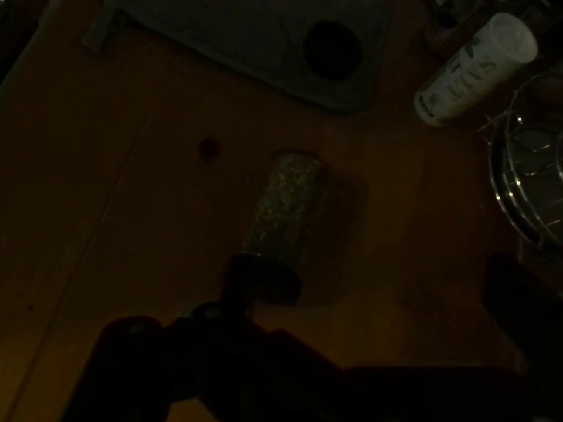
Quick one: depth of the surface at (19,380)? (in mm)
I'd estimate 220mm.
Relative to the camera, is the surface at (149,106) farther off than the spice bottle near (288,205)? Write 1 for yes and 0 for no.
1
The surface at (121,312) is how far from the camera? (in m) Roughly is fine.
Maybe 0.24m.
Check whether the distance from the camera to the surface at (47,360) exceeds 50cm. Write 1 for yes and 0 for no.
0
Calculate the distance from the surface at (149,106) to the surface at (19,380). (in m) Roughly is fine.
Somewhere around 0.17m.
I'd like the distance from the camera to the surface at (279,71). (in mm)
313mm.
